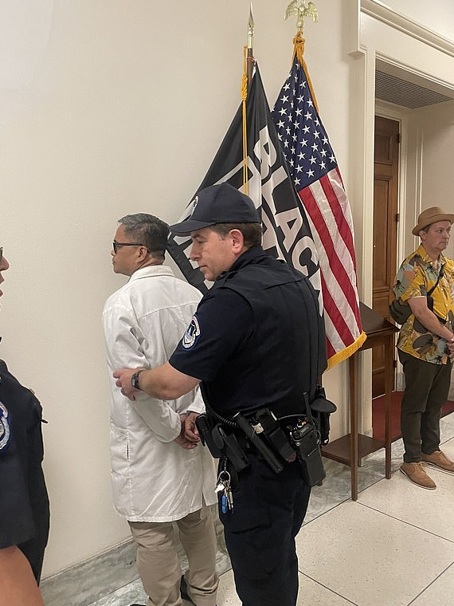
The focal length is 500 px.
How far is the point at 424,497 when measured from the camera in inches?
115

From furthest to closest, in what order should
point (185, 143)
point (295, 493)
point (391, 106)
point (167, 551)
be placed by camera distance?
point (391, 106) → point (185, 143) → point (167, 551) → point (295, 493)

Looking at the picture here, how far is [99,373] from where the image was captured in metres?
2.10

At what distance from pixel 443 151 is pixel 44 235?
147 inches

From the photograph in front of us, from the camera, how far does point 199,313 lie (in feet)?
4.60

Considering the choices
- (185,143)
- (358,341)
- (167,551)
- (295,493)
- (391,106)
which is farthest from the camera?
(391,106)

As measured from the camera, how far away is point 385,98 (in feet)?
13.6

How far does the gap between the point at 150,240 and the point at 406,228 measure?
11.2ft

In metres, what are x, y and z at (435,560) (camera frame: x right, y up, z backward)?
(0.96, -1.19, -2.34)

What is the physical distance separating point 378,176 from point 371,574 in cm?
317

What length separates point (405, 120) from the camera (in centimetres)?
453

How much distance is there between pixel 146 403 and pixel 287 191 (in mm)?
1292

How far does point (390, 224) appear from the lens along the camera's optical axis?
455cm

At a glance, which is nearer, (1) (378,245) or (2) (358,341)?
(2) (358,341)

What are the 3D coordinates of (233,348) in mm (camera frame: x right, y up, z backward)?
(19, -123, -1386)

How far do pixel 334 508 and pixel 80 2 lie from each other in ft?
8.89

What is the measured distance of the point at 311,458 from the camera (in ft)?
4.88

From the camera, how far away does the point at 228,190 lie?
1.57 meters

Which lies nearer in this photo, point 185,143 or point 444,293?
point 185,143

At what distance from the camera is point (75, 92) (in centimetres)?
193

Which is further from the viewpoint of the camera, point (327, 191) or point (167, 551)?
point (327, 191)

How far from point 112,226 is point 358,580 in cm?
186

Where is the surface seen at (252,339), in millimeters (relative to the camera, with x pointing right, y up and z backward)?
(70, -101, -1401)
